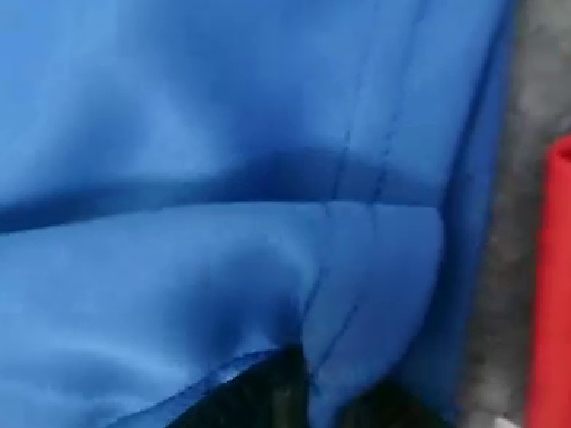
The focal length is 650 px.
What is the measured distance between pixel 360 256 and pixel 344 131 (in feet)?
0.07

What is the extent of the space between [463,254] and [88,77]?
0.07 m

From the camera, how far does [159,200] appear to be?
11.4 cm

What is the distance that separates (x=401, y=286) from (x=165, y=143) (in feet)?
0.15

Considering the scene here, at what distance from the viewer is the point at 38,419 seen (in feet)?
0.41

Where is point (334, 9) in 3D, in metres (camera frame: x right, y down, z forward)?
(0.007, -0.031, 0.101)

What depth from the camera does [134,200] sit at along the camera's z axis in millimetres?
115

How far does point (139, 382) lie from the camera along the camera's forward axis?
0.12 m

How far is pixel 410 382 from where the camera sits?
4.53 inches

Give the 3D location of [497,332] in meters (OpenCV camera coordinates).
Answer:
(0.038, 0.021, 0.114)

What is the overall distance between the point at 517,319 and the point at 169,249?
6.2cm

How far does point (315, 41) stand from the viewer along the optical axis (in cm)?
10.3

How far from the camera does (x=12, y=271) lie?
0.12 metres

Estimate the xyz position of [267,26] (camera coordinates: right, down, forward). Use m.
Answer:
(-0.003, -0.028, 0.104)

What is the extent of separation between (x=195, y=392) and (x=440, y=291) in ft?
0.16

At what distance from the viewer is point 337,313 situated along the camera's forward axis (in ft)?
0.36

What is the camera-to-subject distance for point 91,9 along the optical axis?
10.5 centimetres

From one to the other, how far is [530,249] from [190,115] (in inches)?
2.40
